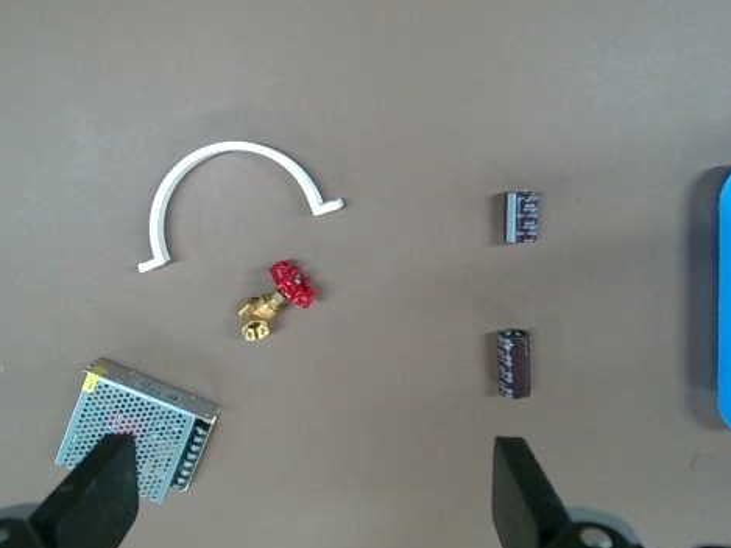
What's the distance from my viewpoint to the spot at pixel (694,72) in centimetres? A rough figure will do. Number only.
56
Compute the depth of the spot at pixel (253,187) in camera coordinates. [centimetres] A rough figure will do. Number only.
57
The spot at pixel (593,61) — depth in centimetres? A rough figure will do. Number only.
56
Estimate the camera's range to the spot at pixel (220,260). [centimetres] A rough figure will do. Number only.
58
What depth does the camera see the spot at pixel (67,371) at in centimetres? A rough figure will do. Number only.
60
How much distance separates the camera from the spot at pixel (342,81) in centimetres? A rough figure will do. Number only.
56
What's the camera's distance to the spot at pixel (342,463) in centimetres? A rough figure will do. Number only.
62
